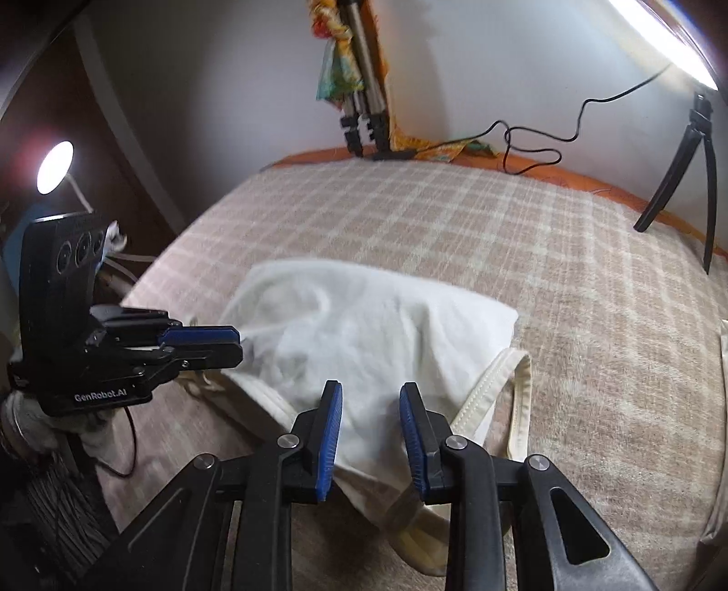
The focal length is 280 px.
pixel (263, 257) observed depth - 11.3 in
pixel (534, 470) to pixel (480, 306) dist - 4.3 in
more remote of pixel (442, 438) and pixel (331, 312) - pixel (331, 312)
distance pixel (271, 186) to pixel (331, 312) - 14.7 in
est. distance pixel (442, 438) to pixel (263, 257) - 10.5 in
